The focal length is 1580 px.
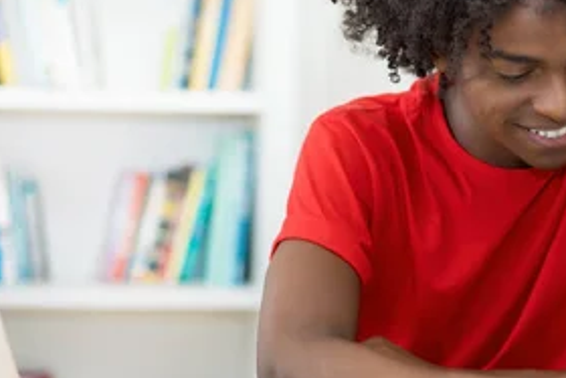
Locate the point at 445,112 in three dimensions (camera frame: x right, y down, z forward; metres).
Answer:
(0.20, -0.10, 1.97)

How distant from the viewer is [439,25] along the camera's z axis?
5.85ft

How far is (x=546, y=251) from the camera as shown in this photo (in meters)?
1.92

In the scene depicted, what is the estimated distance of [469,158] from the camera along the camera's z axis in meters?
1.91

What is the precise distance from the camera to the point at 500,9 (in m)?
1.70

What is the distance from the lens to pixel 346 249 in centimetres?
174

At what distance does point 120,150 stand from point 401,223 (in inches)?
48.3

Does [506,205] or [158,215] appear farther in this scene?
[158,215]

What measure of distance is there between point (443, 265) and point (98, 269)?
4.02 ft

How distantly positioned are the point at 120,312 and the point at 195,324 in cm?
14

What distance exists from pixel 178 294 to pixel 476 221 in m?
1.01

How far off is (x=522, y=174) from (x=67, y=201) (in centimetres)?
132

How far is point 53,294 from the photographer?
2.80 m

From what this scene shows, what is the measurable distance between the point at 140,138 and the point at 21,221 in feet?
0.94

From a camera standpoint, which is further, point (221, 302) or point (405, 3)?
point (221, 302)

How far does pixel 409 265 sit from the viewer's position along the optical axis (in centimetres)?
190

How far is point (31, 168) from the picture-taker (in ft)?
9.91

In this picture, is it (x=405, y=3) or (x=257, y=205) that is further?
(x=257, y=205)

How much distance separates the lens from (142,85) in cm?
302

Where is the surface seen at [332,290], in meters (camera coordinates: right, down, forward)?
(0.05, 0.11, 1.69)

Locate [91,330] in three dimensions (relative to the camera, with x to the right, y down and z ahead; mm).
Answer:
(-365, 271, 3052)
